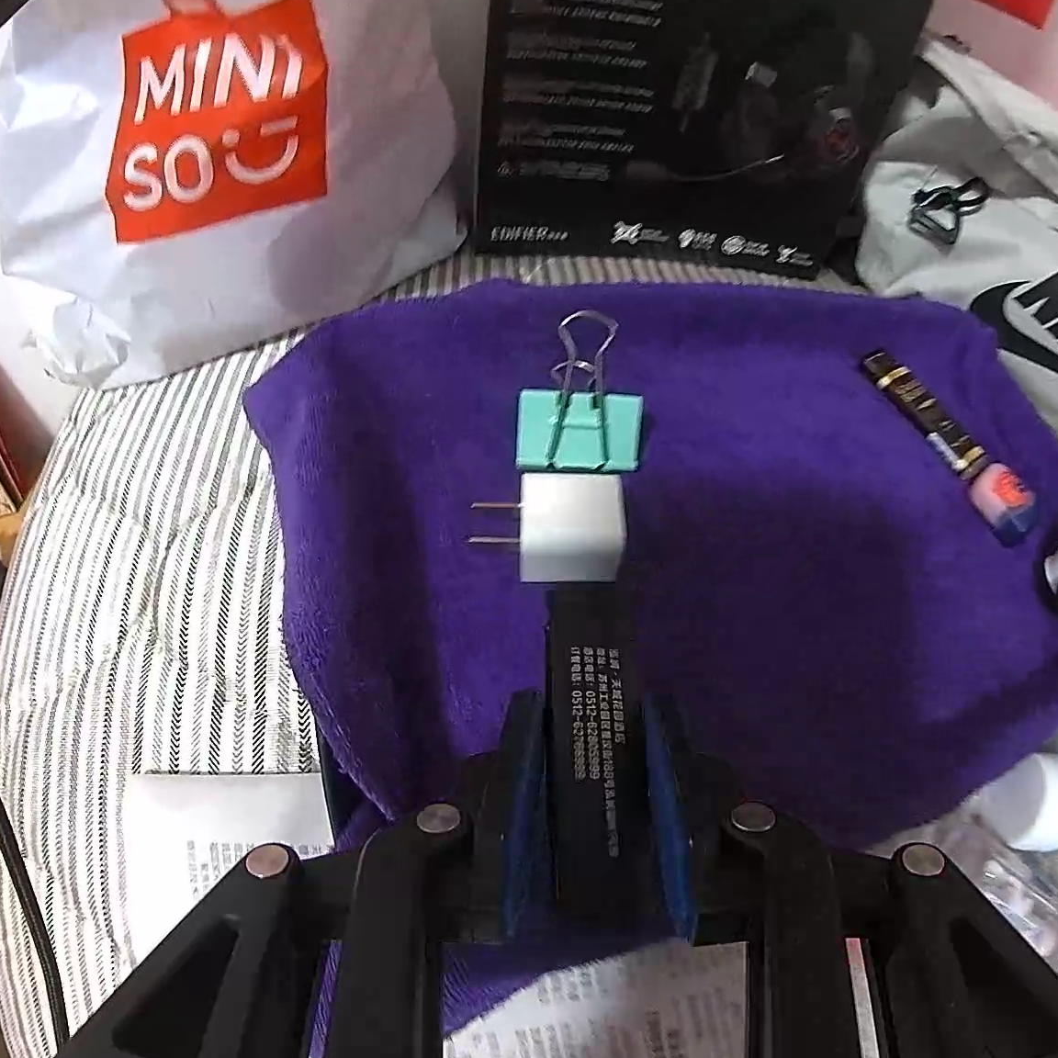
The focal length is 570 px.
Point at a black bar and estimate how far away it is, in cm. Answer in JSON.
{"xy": [588, 711], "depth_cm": 11.8}
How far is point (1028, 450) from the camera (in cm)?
22.7
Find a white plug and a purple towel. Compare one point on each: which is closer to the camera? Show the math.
White plug: pixel (570, 537), depth ≈ 15.6 cm
Purple towel: pixel (784, 591), depth ≈ 18.4 cm
Compare the depths: 15.6 < 18.4
Answer: white plug
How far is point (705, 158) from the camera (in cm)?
22.8
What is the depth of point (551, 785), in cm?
10.9
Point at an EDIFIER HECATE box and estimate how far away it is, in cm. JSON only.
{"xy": [692, 95], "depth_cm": 19.4}
